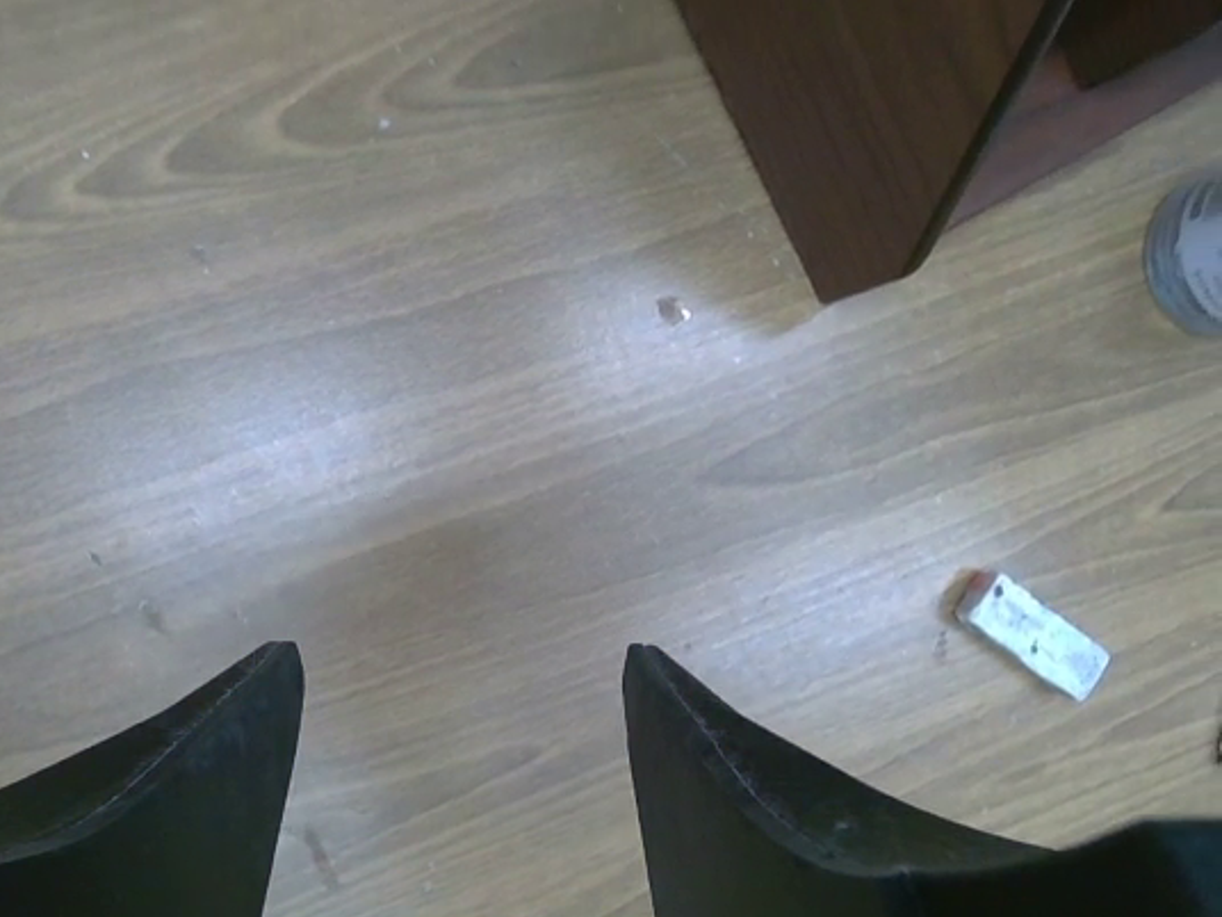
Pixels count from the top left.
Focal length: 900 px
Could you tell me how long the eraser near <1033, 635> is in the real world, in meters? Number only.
0.059
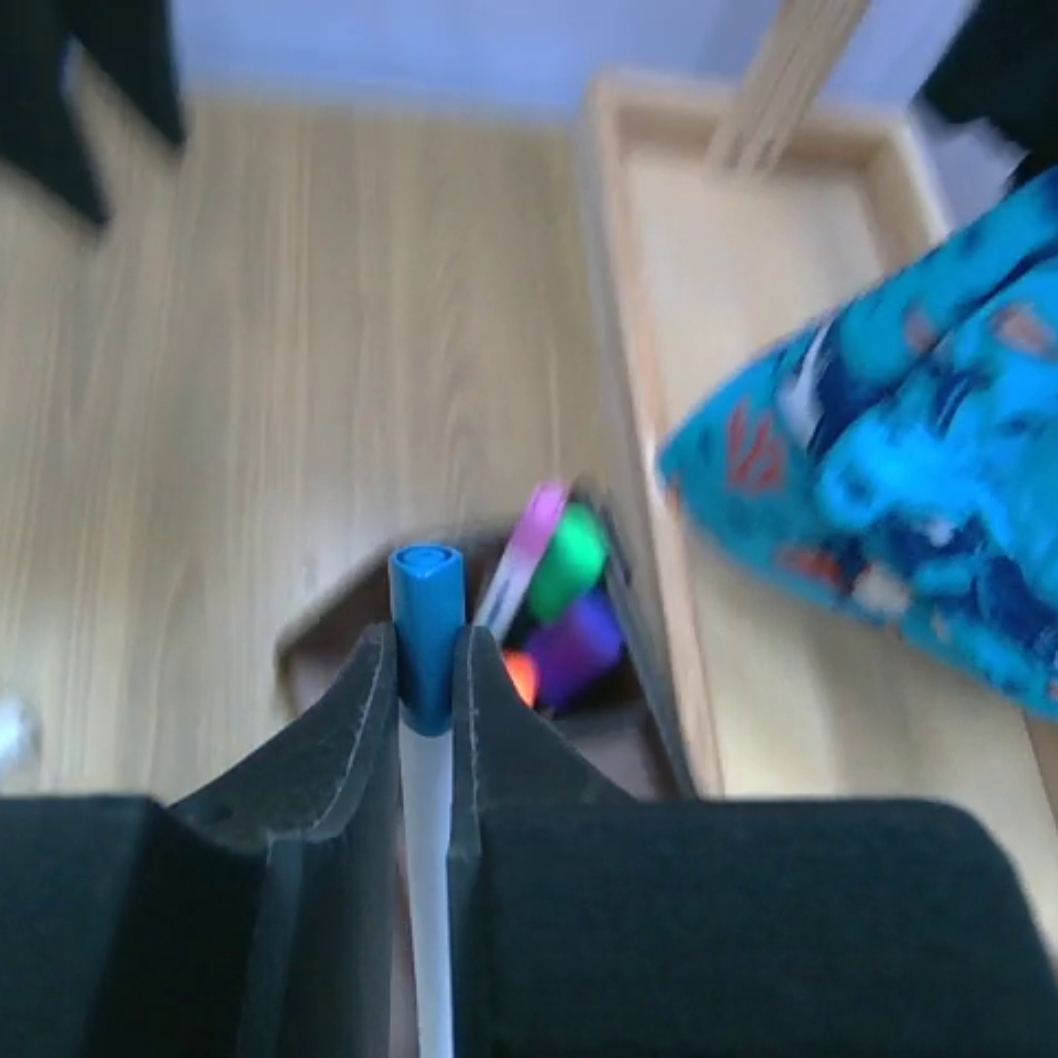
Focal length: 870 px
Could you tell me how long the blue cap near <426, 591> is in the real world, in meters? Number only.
0.031
